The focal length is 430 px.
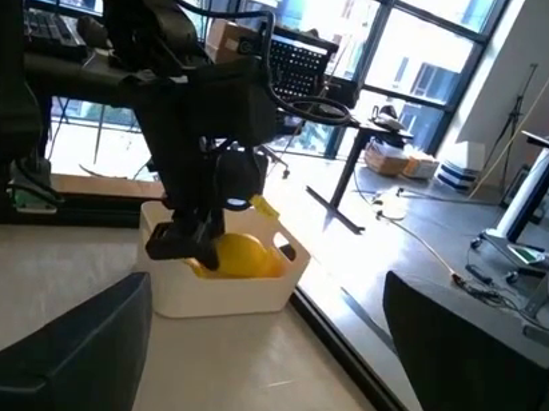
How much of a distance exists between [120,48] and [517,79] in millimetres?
5737

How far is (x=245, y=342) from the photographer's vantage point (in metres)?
0.485

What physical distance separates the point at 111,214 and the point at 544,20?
5.669m

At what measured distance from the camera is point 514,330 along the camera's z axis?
0.257 feet

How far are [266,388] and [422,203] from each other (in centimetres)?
438.4

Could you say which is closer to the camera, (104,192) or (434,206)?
(104,192)

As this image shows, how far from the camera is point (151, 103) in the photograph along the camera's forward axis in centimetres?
37.8

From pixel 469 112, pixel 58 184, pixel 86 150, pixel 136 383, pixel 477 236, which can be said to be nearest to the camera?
pixel 136 383

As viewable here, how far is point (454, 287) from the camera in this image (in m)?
2.939

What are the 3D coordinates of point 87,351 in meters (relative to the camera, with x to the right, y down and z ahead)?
(-0.029, 0.023, 0.064)

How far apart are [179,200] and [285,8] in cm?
382.6

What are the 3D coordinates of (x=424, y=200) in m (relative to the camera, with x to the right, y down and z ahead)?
(1.543, -0.047, 4.669)

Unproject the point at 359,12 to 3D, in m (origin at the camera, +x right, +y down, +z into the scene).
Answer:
(0.796, -1.823, 4.210)

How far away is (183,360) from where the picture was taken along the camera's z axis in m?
0.429

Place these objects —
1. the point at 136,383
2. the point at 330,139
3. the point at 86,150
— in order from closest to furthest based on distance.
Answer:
1. the point at 136,383
2. the point at 86,150
3. the point at 330,139

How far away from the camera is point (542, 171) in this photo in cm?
376.0

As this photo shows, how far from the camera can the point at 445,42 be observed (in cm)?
490.3

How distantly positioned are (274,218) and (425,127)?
5.146 m

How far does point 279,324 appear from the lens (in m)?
0.535

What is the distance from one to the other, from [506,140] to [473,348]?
6118 millimetres

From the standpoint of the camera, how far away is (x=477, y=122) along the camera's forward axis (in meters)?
5.282

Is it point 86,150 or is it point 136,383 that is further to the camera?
point 86,150

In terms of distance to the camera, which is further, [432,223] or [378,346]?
[432,223]
